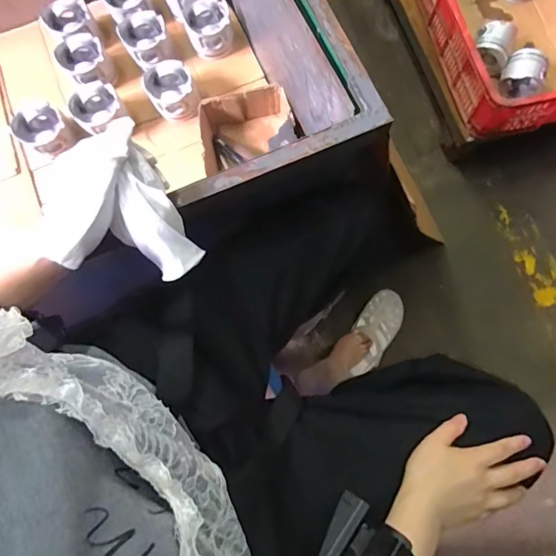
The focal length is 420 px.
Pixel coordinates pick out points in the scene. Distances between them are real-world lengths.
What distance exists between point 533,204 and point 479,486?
84.0 centimetres

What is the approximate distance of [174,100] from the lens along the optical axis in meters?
0.77

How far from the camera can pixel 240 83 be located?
853mm

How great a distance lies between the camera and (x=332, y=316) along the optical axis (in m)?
1.06

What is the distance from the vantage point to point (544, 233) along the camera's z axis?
1064 mm

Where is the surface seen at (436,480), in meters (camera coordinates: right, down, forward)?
(0.162, 0.200, 0.466)

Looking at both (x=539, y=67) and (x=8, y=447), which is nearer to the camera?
(x=8, y=447)

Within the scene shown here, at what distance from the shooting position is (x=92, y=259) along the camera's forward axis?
70.4 cm

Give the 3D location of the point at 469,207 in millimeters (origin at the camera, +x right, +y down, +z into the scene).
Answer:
(470, -182, 1021)

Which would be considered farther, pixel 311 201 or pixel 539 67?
pixel 539 67

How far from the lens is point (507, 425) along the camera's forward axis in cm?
52.7

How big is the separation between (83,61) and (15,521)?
0.83m

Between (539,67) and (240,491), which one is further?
(539,67)

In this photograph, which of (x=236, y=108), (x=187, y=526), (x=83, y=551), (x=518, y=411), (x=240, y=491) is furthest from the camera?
(x=236, y=108)

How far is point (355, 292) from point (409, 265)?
0.496ft

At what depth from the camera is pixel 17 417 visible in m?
0.23

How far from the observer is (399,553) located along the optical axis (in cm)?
41.1

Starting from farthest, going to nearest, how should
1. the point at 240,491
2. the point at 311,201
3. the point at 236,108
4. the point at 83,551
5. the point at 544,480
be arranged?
the point at 544,480
the point at 236,108
the point at 311,201
the point at 240,491
the point at 83,551

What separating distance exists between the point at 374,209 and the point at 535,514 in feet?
2.54

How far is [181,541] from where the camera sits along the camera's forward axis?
0.830ft

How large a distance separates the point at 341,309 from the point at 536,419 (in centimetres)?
55.7

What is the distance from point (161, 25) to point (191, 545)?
2.893ft

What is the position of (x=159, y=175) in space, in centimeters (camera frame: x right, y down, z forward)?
(-11.6, -10.5, 41.0)
